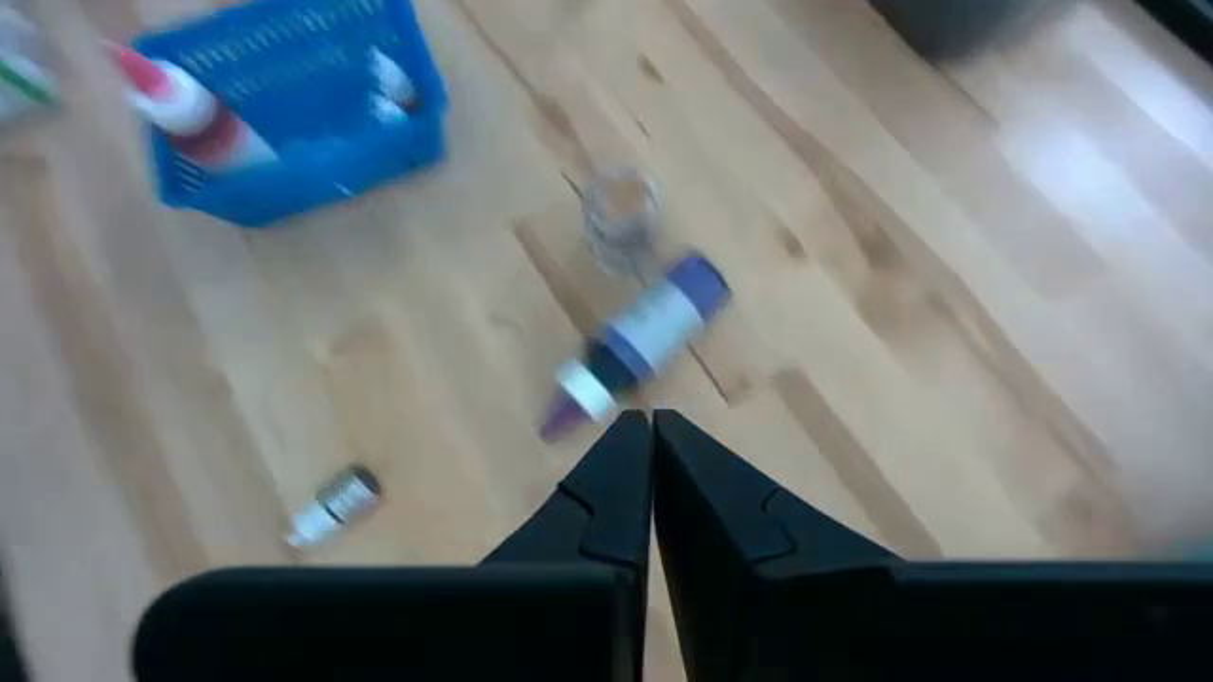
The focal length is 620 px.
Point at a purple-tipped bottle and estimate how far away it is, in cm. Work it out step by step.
Position in the image: (647, 334)
Opposite edges: (540, 430), (717, 270)
Size in pixels = sqrt((717 - 540)^2 + (430 - 270)^2) = 239 px
Actual size ≈ 11.9 cm
Depth = focal length * actual size / size in pixels = 620 * 11.9 / 239 = 30.9 cm
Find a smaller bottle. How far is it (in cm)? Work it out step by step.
Position in the image: (347, 499)
Opposite edges: (288, 536), (375, 478)
Size in pixels = sqrt((375 - 288)^2 + (536 - 478)^2) = 105 px
Actual size ≈ 5.1 cm
Depth = focal length * actual size / size in pixels = 620 * 5.1 / 105 = 30.1 cm
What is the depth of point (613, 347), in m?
0.299
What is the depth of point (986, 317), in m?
0.328
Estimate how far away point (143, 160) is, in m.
0.384
